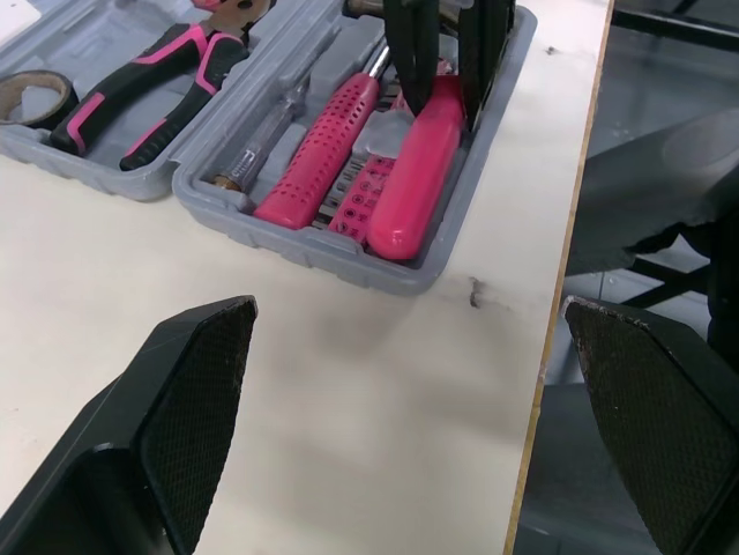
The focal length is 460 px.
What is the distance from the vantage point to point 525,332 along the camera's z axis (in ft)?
0.610

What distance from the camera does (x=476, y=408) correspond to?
0.169m

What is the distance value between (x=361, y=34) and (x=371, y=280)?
0.514ft

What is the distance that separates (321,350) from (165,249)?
0.082 meters

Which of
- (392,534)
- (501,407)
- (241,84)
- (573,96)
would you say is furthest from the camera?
(573,96)

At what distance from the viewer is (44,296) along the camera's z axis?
18.3cm

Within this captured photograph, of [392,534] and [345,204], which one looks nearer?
[392,534]

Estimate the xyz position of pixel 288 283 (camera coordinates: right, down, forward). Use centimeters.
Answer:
(-3.4, 0.3, 19.0)

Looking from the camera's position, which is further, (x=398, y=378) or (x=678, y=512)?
(x=398, y=378)

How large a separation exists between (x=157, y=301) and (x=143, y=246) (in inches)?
1.12

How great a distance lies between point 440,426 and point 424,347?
30mm

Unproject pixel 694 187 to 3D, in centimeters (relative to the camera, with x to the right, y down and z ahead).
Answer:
(23.6, -6.4, 33.0)

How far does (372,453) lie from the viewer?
159mm

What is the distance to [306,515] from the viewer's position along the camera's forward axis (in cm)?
14.8

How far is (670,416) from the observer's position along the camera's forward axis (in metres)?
0.069

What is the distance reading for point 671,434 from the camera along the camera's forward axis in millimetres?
69

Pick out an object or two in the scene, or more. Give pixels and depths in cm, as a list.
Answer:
- tape roll (36,95): 23.3 cm

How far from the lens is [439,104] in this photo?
0.655ft
